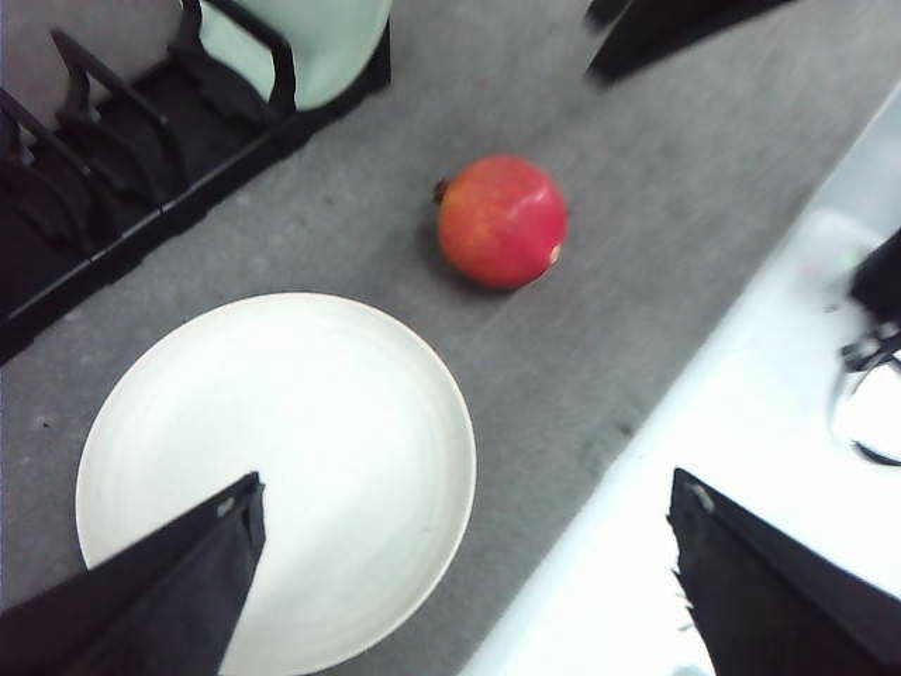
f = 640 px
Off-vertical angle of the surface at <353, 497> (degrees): 88
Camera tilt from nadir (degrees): 26
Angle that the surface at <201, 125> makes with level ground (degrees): 3
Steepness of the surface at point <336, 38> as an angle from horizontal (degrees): 57
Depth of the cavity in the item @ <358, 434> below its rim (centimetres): 2.0
